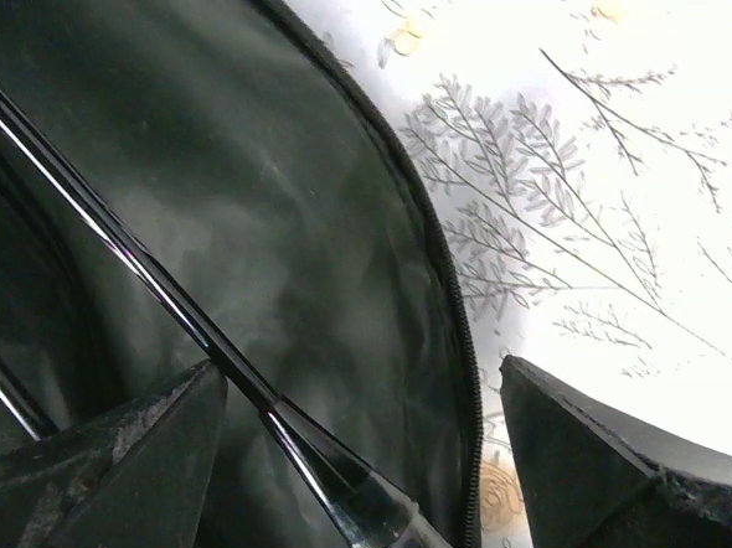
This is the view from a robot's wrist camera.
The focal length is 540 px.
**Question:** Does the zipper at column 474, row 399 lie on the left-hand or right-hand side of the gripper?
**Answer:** right

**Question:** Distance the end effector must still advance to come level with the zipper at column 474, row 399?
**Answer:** 1.4cm

